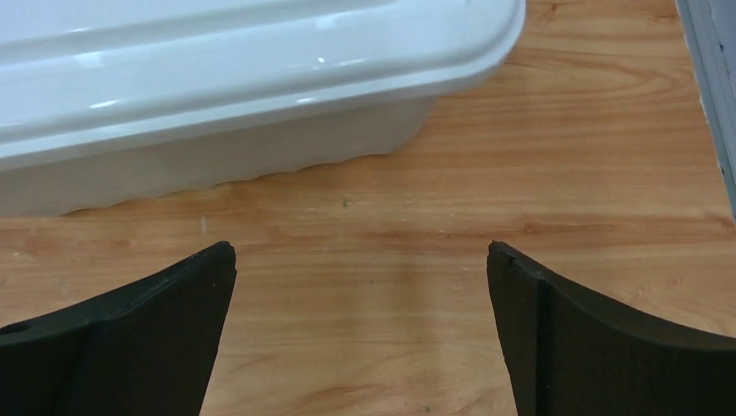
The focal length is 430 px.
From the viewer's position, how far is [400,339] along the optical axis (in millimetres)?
265

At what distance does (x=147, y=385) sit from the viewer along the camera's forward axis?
0.312ft

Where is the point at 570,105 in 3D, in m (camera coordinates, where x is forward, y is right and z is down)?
(0.304, 0.147, -0.074)

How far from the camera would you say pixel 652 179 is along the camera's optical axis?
0.962 feet

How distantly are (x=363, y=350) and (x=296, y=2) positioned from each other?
20.1 centimetres

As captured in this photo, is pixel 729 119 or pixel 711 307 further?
pixel 729 119

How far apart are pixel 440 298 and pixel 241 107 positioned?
18.4 centimetres

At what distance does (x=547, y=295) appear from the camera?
9.7cm

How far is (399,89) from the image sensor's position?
0.139 metres

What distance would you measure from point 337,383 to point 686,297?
23.4cm

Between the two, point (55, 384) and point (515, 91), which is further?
point (515, 91)

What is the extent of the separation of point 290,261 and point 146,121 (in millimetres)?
154

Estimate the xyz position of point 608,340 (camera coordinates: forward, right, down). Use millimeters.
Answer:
(71, 41, 22)

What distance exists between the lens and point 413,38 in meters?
0.132

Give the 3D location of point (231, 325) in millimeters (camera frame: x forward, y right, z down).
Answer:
(263, -82, 72)

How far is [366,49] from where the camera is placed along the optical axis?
129 millimetres

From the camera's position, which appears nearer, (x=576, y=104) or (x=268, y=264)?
(x=268, y=264)

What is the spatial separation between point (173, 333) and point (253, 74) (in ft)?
0.243

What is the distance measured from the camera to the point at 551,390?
9.6 centimetres

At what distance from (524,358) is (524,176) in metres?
0.200

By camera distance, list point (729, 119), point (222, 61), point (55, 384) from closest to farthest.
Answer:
1. point (55, 384)
2. point (222, 61)
3. point (729, 119)

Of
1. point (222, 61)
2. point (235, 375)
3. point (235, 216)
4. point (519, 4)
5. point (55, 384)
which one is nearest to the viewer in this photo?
point (55, 384)

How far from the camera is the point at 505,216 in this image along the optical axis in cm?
28.4
